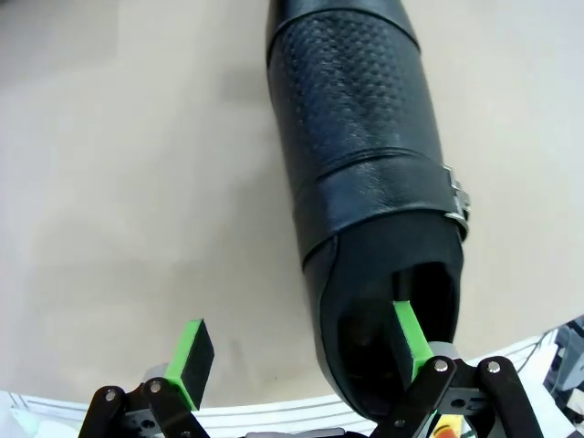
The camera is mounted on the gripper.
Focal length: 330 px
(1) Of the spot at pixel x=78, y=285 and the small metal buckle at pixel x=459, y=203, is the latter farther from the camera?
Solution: No
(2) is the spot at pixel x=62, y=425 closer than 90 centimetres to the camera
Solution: Yes
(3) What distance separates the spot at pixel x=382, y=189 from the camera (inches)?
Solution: About 4.5 inches from the camera.
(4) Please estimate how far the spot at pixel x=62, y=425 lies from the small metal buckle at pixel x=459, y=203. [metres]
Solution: I'd say 0.640 metres.
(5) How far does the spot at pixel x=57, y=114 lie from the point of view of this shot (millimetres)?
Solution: Looks like 159 millimetres.
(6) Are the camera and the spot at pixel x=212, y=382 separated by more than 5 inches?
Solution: Yes
